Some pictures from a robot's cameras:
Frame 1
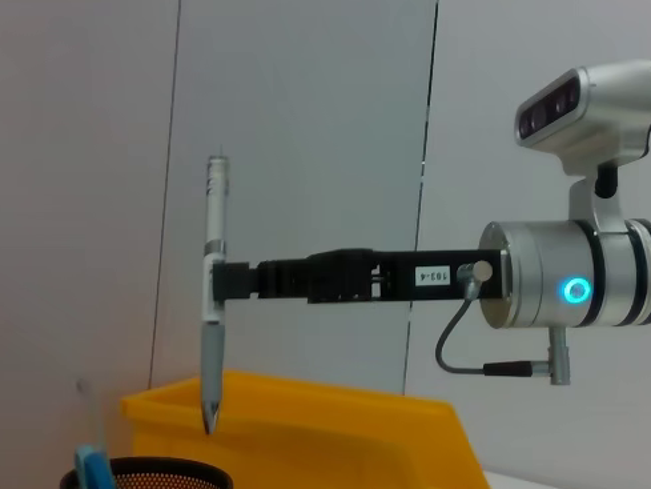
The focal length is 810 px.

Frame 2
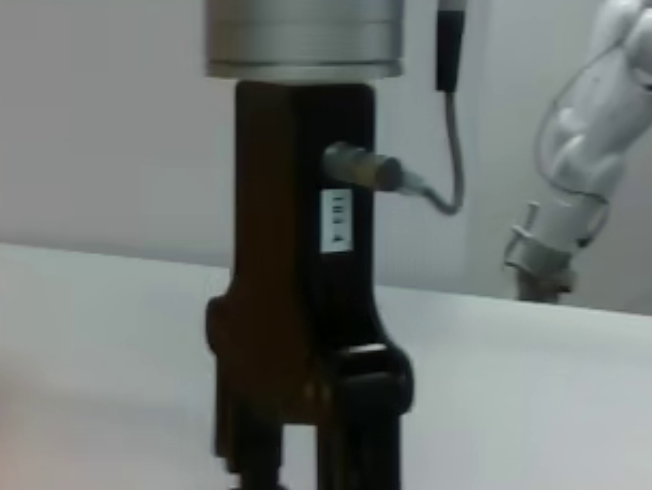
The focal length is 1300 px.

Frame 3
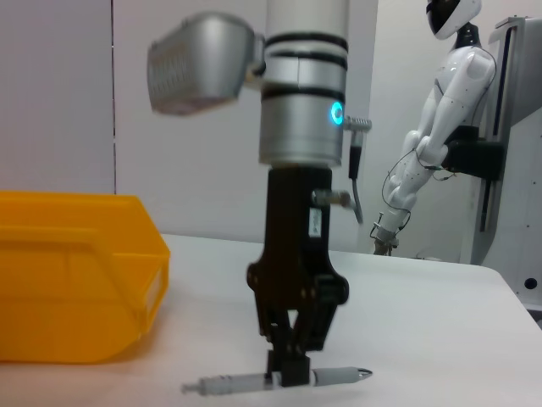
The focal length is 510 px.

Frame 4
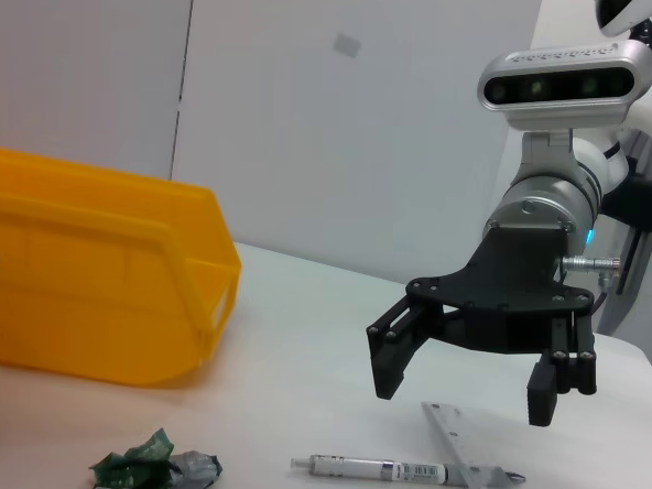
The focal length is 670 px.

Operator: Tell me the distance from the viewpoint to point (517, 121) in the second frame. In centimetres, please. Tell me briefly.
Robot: It's 255.3 centimetres away.
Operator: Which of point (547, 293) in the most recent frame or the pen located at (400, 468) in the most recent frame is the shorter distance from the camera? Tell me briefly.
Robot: I'd say point (547, 293) in the most recent frame.
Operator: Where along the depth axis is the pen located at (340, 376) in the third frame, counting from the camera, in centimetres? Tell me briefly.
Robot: The camera is 39.4 centimetres from the pen located at (340, 376) in the third frame.
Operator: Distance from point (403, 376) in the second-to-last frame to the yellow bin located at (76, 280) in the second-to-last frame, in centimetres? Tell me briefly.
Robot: That's roughly 28.2 centimetres.
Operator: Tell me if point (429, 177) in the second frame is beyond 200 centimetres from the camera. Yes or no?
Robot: no
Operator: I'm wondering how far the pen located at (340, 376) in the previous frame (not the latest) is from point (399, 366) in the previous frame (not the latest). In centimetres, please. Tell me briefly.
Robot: Roughly 9.1 centimetres in a straight line.
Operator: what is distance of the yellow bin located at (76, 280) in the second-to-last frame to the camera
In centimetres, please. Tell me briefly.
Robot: Roughly 41.1 centimetres.
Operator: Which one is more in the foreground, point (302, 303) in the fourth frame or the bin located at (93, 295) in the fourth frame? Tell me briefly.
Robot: the bin located at (93, 295) in the fourth frame
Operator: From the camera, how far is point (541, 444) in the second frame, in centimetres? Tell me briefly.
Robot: The camera is 58.7 centimetres from point (541, 444) in the second frame.
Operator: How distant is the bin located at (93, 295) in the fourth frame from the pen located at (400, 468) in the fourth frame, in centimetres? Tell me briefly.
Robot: That's roughly 22.2 centimetres.
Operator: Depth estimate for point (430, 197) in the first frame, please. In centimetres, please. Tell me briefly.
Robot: I'd say 90.4 centimetres.
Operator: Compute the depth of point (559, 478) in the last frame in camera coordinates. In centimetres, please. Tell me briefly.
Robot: Roughly 45.2 centimetres.
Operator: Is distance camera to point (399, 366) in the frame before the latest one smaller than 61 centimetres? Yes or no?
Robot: yes
